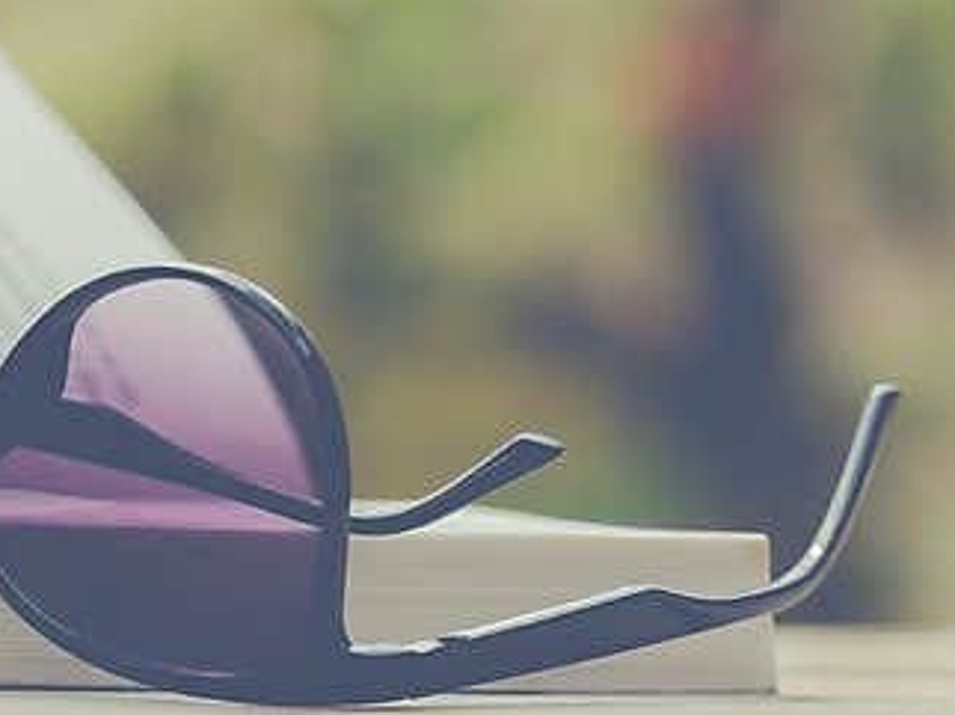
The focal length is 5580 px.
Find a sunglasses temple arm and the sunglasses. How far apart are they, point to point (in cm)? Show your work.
Sunglasses temple arm: at (639, 603), depth ≈ 71.4 cm
Sunglasses: at (114, 449), depth ≈ 72.0 cm
Offset in the image plane ≈ 7.0 cm
Depth offset = 72.0 − 71.4 = 0.6 cm
Total distance = √(offset in the image plane² + depth offset²) = √(7.0² + 0.6²) = 7.0 cm
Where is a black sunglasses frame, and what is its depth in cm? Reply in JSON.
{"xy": [336, 511], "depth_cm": 69.8}
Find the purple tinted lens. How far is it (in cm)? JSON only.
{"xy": [164, 482], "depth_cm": 71.9}
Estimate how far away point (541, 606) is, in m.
0.727
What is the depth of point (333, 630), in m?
0.705
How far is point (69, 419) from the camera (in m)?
0.717
